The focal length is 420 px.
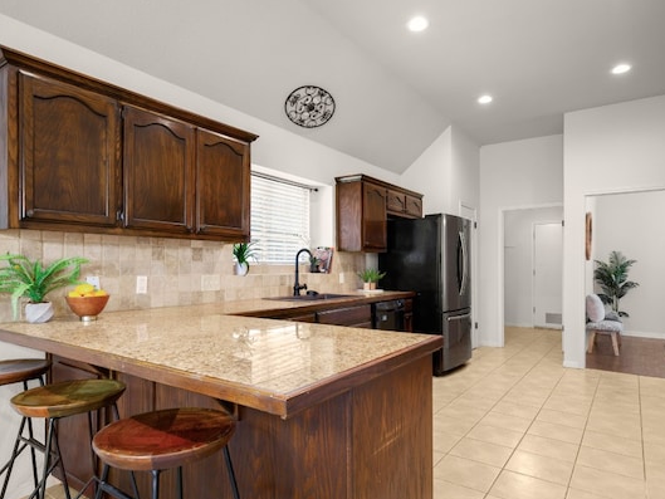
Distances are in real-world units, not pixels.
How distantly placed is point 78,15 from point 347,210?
2.81 meters

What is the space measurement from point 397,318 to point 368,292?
0.40 metres

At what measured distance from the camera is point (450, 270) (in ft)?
15.5

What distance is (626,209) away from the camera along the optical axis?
22.6ft

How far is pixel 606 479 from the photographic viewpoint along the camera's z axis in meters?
2.36

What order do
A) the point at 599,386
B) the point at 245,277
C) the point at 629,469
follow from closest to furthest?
the point at 629,469 → the point at 245,277 → the point at 599,386

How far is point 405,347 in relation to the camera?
53.7 inches

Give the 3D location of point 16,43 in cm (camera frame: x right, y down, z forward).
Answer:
(-165, -108, 214)

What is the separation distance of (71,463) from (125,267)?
1109 millimetres

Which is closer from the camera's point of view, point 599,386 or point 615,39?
point 615,39

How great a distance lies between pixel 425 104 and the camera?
190 inches

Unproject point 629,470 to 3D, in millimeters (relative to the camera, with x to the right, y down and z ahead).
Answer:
(1725, 1289, 2466)

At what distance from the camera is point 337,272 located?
4525 millimetres

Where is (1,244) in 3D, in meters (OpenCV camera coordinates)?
(-1.69, -0.03, 2.08)

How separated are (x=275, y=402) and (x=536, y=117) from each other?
18.1 feet

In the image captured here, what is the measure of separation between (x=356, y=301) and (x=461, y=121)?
3.15 metres

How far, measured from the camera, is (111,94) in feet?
7.34

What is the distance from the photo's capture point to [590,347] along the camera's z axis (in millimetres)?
5876

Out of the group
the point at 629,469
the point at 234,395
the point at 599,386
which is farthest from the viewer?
the point at 599,386

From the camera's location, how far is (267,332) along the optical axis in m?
1.70

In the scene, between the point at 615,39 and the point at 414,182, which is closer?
the point at 615,39

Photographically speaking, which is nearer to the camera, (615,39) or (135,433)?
(135,433)

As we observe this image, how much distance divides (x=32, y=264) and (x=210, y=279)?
121 cm
